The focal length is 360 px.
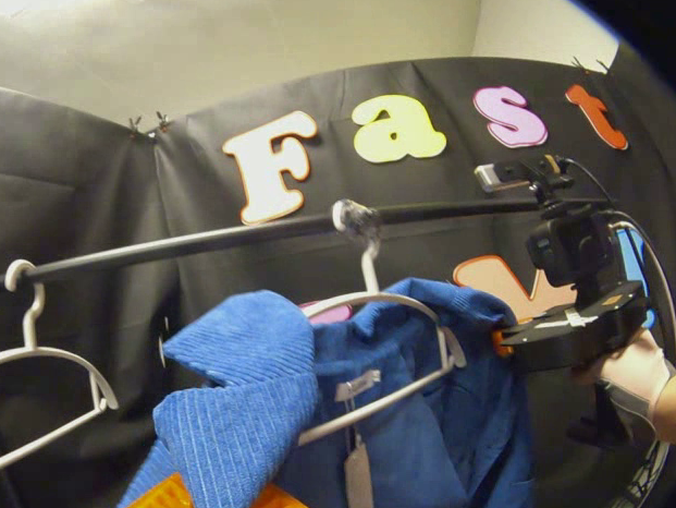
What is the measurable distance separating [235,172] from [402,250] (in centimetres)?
51.0

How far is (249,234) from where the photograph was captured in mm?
267

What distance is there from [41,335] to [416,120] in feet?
3.303

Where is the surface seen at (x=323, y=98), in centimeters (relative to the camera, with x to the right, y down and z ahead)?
(-0.3, -50.4, 92.2)

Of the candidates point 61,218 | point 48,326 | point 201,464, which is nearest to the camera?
point 201,464

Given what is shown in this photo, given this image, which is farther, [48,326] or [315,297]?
[315,297]

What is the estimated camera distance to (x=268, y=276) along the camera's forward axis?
0.814 meters

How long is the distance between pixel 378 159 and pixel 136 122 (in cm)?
88.4

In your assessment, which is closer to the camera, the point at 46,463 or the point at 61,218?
the point at 46,463

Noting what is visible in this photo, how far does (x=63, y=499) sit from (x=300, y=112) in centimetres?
118.3

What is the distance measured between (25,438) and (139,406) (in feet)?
0.999

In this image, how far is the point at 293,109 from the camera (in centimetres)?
93.7

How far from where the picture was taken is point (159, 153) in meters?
1.035

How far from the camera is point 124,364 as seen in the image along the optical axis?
62.0 centimetres

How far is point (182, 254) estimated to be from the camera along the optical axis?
9.91 inches

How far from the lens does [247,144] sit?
3.042 ft

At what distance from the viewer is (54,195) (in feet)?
1.899

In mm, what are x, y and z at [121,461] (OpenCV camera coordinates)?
(-415, 490, 492)

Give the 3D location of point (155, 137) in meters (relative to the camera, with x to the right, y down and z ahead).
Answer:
(-0.607, -0.501, 1.066)

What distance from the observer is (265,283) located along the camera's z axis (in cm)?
81.2

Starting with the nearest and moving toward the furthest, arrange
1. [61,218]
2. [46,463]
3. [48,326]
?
1. [46,463]
2. [48,326]
3. [61,218]

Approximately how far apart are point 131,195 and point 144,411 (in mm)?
673

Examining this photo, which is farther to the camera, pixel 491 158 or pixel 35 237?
pixel 491 158
